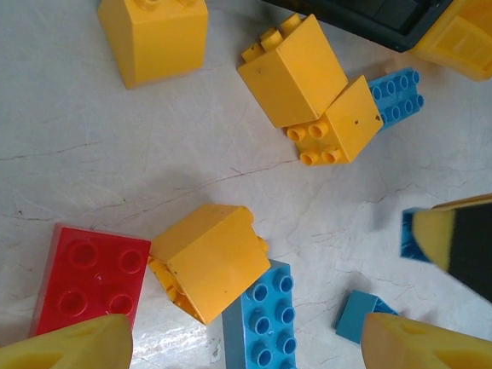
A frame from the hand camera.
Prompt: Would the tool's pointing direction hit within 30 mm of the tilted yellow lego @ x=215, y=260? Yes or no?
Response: Yes.

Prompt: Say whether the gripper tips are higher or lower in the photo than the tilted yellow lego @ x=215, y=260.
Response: Lower.

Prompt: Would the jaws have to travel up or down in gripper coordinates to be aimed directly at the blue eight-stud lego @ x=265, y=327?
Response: Down.

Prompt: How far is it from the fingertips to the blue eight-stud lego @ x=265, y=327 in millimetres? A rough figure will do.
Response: 70 mm.

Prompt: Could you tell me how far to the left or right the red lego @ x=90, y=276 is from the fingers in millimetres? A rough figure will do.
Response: Left: 54 mm.

